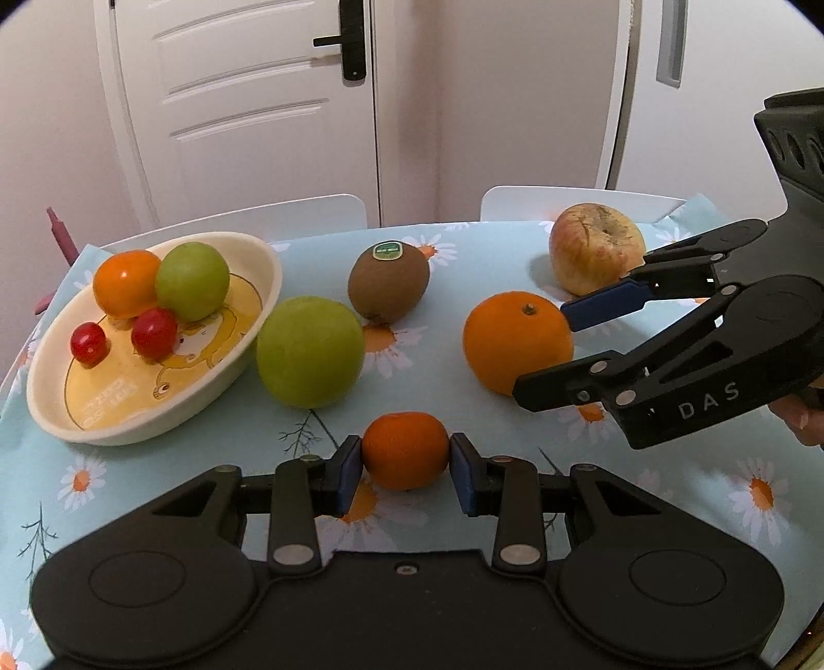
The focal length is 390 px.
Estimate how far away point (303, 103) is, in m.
0.90
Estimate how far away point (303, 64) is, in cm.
81.0
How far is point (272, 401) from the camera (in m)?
0.20
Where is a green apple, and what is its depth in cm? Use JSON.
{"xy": [309, 352], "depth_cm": 16.4}
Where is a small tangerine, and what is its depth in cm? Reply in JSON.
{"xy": [406, 450], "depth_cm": 13.5}
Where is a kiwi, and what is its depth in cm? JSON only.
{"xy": [389, 281], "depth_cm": 22.0}
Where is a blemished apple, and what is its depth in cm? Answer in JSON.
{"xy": [596, 246], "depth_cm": 21.6}
